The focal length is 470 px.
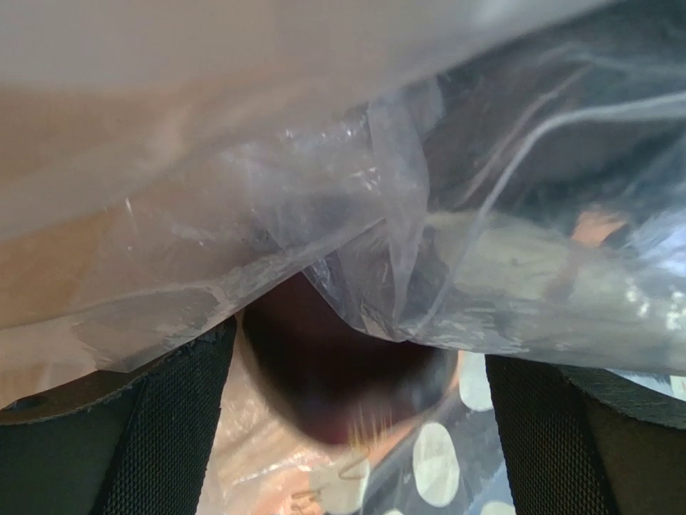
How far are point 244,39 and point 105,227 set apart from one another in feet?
0.230

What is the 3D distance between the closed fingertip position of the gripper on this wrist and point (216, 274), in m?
0.048

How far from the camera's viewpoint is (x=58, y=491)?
0.065 metres

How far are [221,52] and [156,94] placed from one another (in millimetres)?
24

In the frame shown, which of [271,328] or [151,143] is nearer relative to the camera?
[151,143]

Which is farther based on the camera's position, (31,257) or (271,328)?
(271,328)

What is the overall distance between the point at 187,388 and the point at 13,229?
0.061 m

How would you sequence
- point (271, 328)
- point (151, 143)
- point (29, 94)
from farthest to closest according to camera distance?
point (271, 328), point (151, 143), point (29, 94)

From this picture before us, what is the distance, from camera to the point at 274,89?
0.491 feet

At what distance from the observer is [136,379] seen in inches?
3.55

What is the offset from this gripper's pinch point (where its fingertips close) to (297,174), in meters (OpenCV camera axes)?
(-0.019, -0.046, -0.002)

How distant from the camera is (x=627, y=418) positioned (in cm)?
6.9

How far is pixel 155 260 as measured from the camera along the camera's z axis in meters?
0.146

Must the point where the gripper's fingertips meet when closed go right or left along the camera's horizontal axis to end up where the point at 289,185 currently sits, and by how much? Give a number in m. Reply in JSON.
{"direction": "left", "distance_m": 0.021}

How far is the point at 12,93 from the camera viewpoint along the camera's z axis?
112mm

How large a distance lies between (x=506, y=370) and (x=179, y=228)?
0.106 metres

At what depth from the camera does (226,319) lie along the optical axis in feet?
0.474

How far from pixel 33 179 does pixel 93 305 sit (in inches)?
1.56

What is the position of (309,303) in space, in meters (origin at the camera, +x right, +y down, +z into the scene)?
(-0.011, 0.016, 0.160)

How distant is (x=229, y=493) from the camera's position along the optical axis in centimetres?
20.3

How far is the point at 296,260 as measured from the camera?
0.483 ft

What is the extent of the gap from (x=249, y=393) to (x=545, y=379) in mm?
130

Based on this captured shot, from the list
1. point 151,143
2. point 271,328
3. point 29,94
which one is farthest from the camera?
point 271,328

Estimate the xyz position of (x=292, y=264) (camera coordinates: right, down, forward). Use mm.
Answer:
(-16, 2, 148)

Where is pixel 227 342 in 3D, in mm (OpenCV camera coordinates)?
(-35, 26, 144)

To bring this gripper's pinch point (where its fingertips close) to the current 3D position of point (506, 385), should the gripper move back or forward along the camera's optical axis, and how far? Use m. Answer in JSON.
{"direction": "back", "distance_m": 0.027}

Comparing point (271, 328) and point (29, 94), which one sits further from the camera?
point (271, 328)
